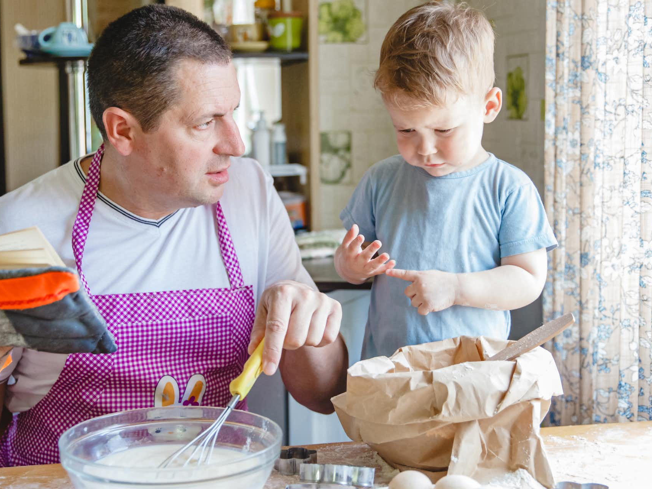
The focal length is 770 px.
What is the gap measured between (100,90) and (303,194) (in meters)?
1.61

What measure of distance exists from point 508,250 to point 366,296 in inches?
38.4

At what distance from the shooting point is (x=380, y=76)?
4.28ft

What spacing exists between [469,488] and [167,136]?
0.76 metres

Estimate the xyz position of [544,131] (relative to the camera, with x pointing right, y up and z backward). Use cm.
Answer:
(66, 34, -239)

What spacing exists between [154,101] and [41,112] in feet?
8.67

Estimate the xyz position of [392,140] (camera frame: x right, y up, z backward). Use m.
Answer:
(0.27, 0.42, -3.17)

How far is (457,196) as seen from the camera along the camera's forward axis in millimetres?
1392

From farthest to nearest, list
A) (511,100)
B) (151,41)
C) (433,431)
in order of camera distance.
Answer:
(511,100) → (151,41) → (433,431)

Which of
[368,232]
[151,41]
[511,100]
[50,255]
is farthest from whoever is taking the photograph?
[511,100]

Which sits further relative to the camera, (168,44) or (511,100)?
(511,100)

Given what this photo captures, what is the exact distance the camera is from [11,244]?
2.44ft

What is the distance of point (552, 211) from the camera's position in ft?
6.65

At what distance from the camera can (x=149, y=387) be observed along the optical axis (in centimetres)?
129

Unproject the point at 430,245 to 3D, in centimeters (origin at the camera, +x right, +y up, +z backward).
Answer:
(19, 0, -140)

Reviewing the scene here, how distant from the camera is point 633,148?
175 centimetres

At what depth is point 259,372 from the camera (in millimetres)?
1061

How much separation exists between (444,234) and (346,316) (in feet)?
3.13

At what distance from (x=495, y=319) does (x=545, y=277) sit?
0.38ft

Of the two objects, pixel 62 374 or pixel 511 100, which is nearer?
pixel 62 374

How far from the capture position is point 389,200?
1467 millimetres

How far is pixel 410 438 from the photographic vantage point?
98cm
